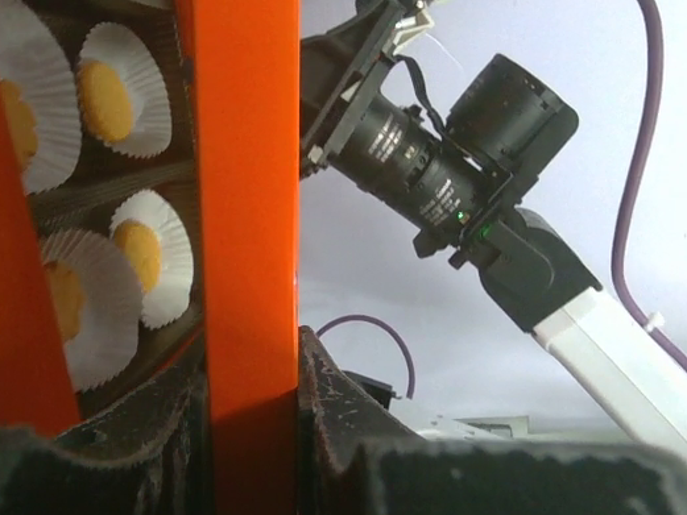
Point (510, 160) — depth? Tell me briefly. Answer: The distance from the camera to point (510, 160) is 37.7 centimeters.
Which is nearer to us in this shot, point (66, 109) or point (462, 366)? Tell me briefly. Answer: Between point (66, 109) and point (462, 366), the lens is nearest to point (66, 109).
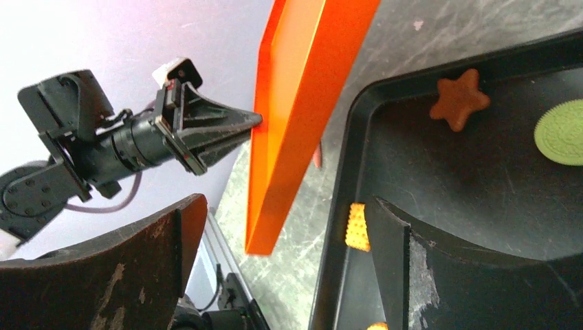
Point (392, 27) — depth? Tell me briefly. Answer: The distance from the camera to point (392, 27) is 35.9 centimeters.
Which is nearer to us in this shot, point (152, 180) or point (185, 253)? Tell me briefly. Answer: Between point (152, 180) and point (185, 253), the lens is nearest to point (185, 253).
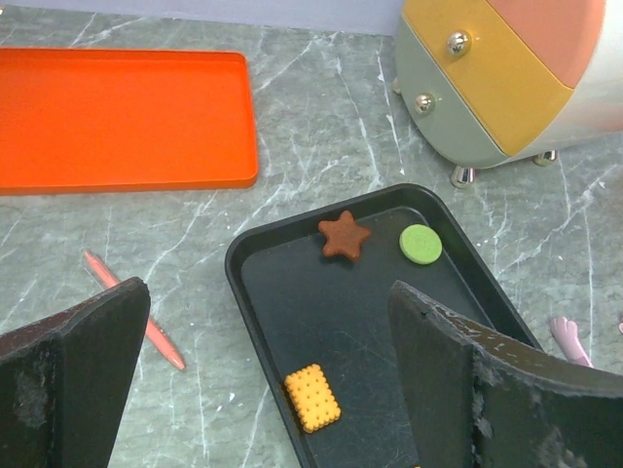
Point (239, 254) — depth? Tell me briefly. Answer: The distance from the camera to point (239, 254) is 39.7 centimeters.
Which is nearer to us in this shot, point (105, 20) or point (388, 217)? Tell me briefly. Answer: Between point (105, 20) and point (388, 217), the lens is nearest to point (388, 217).
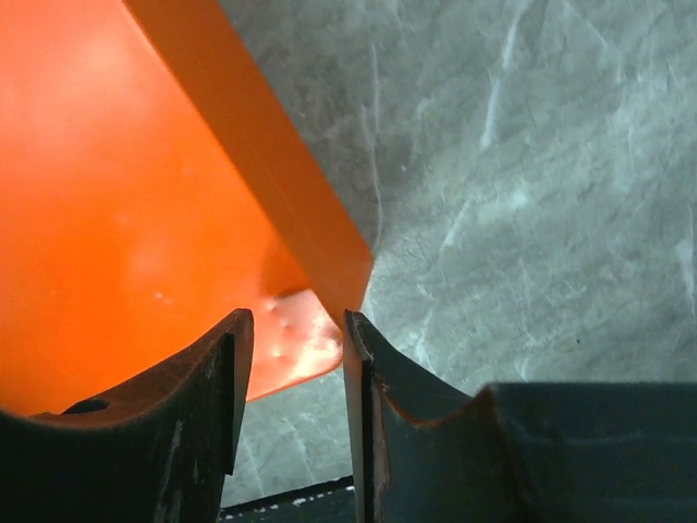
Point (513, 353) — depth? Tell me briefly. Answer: The distance from the camera to point (513, 353) is 22.6 centimeters.
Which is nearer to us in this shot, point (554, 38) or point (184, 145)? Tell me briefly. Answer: Between point (554, 38) and point (184, 145), the lens is nearest to point (184, 145).
